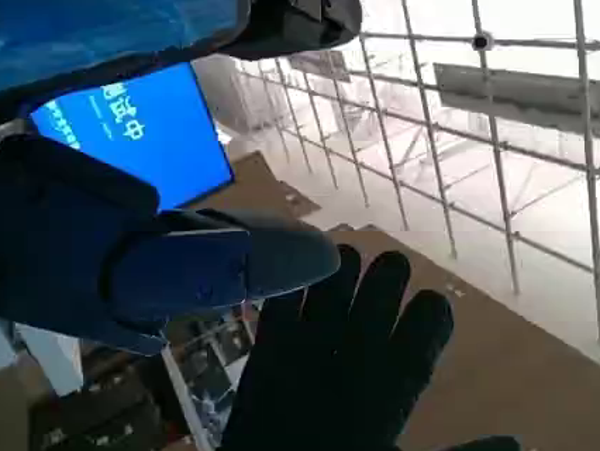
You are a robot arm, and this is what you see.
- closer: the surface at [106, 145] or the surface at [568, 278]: the surface at [106, 145]
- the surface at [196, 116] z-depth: 115 cm
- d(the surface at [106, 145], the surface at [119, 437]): 186 cm
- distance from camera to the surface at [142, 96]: 107 cm
